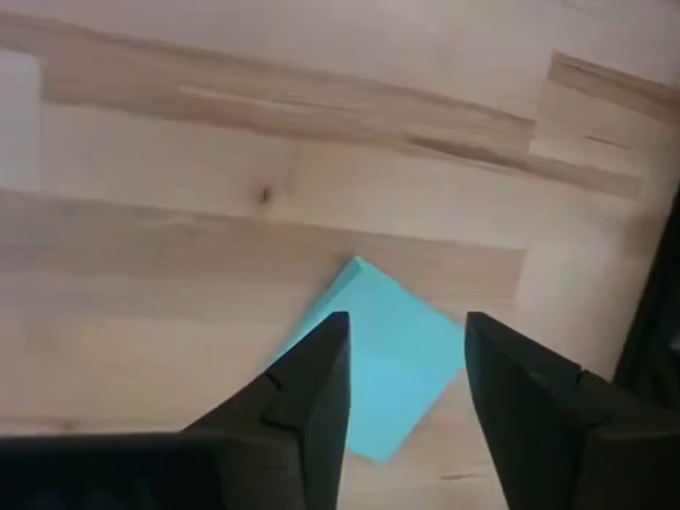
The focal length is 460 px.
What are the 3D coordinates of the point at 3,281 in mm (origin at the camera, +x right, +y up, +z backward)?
(-122, -10, -177)

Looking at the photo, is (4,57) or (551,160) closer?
(4,57)

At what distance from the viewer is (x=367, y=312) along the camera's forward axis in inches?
8.08

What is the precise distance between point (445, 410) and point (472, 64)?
0.167 m

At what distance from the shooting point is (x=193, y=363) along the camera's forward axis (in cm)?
20.1

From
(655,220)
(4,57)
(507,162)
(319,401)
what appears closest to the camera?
(319,401)

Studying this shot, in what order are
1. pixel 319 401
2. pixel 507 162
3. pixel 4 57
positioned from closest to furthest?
pixel 319 401 → pixel 4 57 → pixel 507 162

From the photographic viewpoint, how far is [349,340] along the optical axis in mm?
95

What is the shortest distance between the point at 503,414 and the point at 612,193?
180 millimetres

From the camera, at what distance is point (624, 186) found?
21.7 cm

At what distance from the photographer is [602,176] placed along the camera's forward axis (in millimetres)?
213

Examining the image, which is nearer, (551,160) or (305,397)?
(305,397)

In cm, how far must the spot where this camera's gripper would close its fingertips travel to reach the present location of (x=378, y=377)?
11.6

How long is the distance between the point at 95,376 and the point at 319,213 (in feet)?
0.368

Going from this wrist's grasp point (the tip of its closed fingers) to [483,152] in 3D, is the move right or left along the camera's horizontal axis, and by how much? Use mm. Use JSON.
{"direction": "right", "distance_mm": 44}

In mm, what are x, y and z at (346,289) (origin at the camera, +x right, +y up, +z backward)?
(3, -15, -201)

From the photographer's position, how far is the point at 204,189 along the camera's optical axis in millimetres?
181

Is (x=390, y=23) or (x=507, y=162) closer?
(x=390, y=23)

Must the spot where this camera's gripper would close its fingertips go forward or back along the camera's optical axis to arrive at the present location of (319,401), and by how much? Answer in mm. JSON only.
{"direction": "back", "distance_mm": 43}

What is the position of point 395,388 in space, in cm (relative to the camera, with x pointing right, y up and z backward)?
(2.7, -6.4, -22.1)

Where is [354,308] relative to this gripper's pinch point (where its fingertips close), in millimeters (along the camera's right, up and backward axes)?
(-12, -5, -96)

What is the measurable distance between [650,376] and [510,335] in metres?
0.205

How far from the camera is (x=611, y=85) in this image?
0.656 feet

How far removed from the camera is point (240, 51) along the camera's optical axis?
0.556 feet

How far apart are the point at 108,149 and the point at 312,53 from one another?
0.082 m

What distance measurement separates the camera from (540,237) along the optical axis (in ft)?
0.711

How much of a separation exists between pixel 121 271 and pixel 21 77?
73 millimetres
